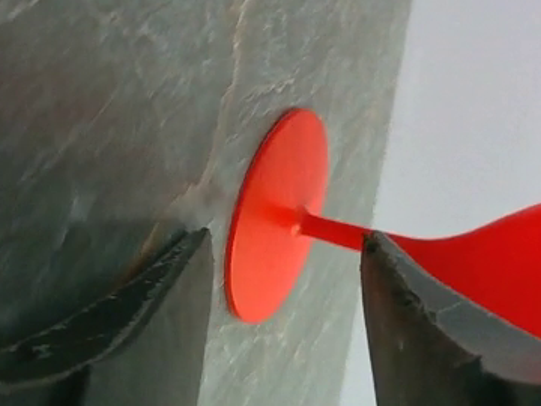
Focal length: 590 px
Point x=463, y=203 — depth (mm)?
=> 404 millimetres
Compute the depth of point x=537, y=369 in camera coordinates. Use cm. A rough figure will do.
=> 6 centimetres
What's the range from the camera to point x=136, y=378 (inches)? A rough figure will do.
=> 3 inches
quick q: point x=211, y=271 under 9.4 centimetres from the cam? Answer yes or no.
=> no
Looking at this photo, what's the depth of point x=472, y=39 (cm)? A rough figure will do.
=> 36 centimetres
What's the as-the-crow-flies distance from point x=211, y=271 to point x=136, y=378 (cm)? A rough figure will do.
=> 7 centimetres
